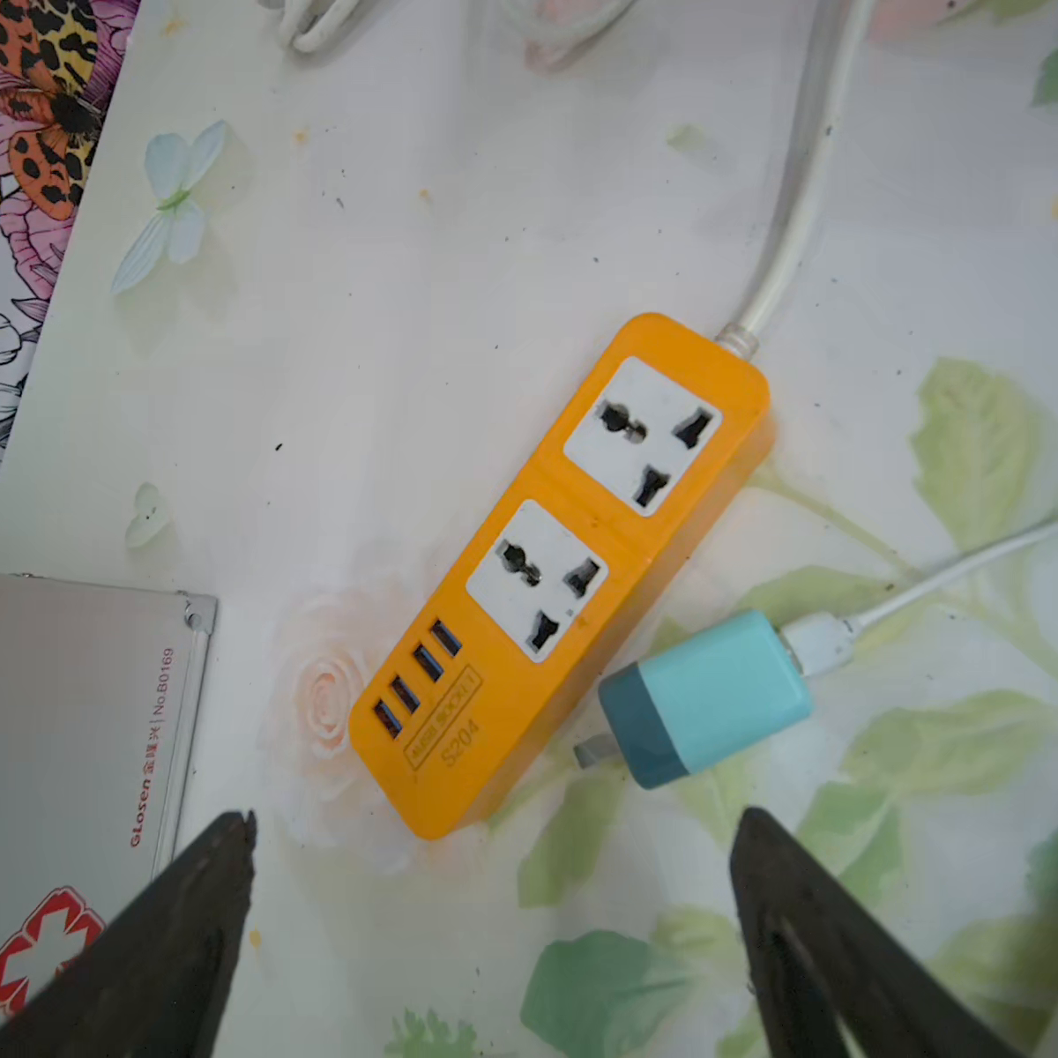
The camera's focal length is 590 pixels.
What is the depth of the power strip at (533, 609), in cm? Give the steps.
Real span ≈ 16.0 cm
Opposite edges: (393, 802), (725, 349)
Span in the image = sqrt((725 - 393)^2 + (802 - 349)^2) = 562 px
Distance = focal length * real span / span in the image = 590 * 16.0 / 562 = 16.8 cm
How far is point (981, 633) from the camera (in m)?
0.151
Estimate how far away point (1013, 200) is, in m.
0.167
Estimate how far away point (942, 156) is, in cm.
17.8
